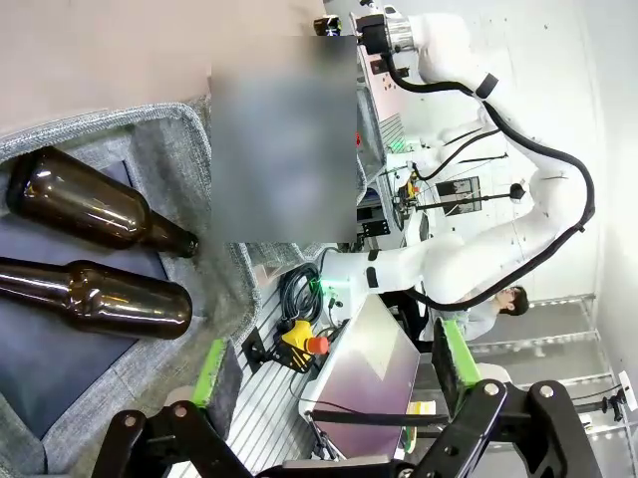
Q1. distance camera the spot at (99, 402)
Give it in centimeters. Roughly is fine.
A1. 25 cm.

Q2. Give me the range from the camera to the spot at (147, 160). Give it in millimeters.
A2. 315 mm.

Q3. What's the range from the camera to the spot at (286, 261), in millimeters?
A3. 409 mm.

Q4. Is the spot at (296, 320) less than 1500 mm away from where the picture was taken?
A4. Yep.

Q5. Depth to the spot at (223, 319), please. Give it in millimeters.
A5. 368 mm.

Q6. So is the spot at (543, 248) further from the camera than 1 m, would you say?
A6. Nope.

